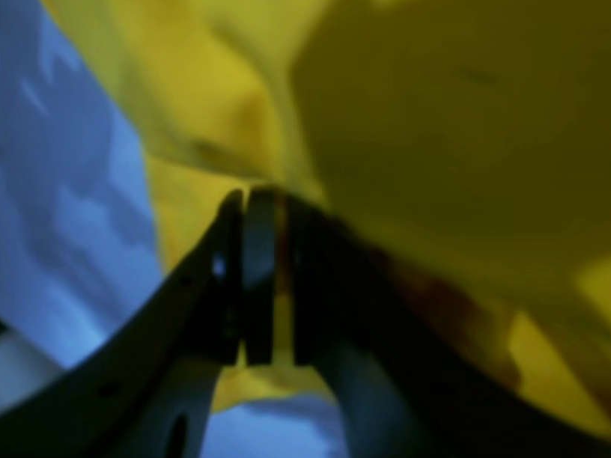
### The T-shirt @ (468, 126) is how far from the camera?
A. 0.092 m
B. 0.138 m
A. 0.092 m

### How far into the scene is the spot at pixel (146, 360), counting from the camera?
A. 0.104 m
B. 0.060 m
B. 0.060 m

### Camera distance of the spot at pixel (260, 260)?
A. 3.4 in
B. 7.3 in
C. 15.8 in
A. 3.4 in

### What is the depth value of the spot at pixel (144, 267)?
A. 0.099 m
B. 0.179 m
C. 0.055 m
B. 0.179 m

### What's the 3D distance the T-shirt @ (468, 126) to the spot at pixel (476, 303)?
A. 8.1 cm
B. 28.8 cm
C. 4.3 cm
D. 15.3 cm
C. 4.3 cm

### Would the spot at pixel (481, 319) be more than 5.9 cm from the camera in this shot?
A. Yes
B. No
A. Yes

